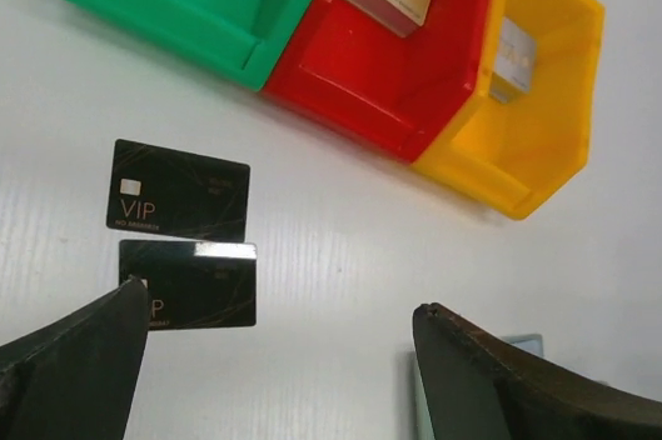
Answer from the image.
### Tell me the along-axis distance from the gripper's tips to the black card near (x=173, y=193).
14 centimetres.

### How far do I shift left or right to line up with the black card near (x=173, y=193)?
Left: 7 centimetres.

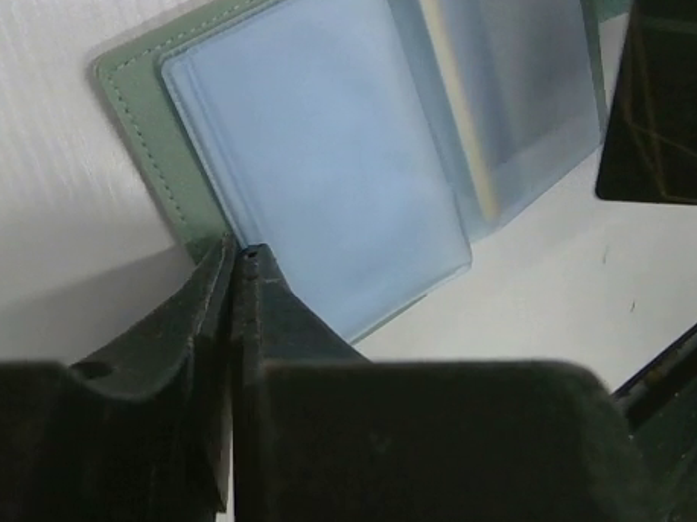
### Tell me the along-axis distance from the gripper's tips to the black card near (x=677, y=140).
2 centimetres.

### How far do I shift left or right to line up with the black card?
Right: 11 centimetres.

